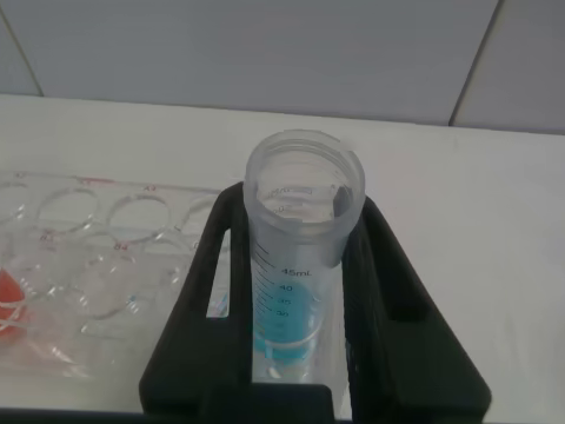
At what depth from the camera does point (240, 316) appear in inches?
3.25

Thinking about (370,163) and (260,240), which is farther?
(370,163)

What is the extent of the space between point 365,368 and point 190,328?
0.038 metres

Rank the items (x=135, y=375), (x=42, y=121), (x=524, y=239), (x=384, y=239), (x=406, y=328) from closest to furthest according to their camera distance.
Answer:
1. (x=406, y=328)
2. (x=384, y=239)
3. (x=135, y=375)
4. (x=524, y=239)
5. (x=42, y=121)

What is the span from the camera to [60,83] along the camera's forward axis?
0.363 meters

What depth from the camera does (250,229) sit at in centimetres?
11.2

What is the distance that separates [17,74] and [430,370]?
1.451ft

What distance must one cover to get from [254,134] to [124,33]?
0.141 metres

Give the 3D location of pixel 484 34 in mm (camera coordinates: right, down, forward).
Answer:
(152, -133, 295)

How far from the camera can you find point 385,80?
33.0cm

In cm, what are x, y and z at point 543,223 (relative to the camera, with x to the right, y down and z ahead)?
(18.6, 0.8, 28.0)

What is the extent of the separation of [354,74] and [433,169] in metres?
0.103

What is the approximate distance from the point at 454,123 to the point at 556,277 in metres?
0.161

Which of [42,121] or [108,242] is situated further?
[42,121]

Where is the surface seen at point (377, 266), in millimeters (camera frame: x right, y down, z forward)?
(23, 14, 96)

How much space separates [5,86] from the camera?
0.374 meters

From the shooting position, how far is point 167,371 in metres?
0.069

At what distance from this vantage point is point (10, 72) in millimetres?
360

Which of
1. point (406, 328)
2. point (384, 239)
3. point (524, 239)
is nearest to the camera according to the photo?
point (406, 328)

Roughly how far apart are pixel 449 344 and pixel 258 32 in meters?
0.295

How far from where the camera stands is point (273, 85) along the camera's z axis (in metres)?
0.344

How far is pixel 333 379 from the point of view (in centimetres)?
19.7

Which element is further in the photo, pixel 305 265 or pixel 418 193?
pixel 418 193
